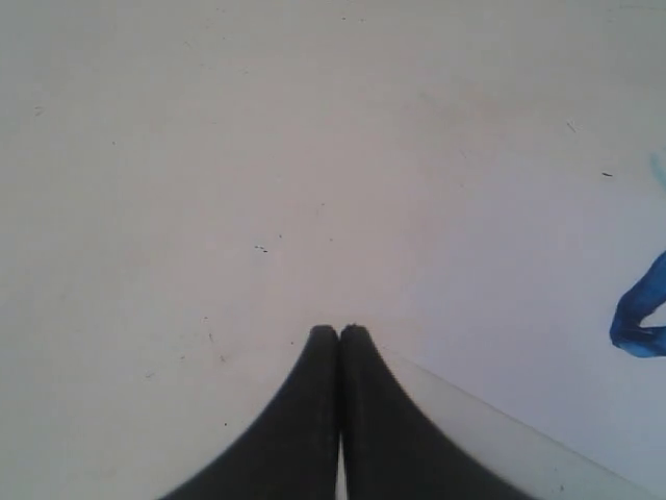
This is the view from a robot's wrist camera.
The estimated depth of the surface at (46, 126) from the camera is forty-two centimetres.
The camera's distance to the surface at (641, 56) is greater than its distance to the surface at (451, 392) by thirty centimetres.
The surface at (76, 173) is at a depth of thirty-eight centimetres.
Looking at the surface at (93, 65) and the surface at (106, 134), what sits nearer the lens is the surface at (106, 134).
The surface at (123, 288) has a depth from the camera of thirty centimetres.
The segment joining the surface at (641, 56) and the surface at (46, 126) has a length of fifty-nine centimetres.
